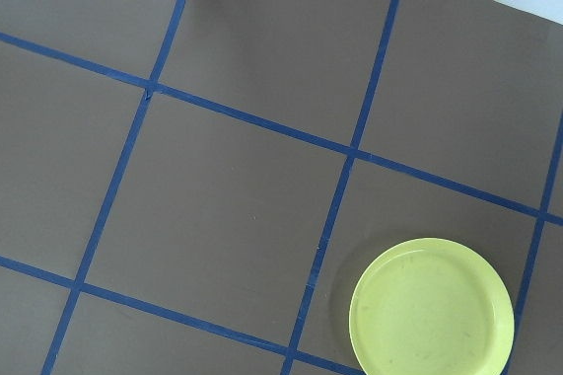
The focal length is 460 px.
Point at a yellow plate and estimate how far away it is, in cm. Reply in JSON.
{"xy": [430, 321], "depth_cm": 50.8}
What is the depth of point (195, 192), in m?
0.509
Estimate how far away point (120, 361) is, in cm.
48.9
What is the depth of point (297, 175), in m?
0.517
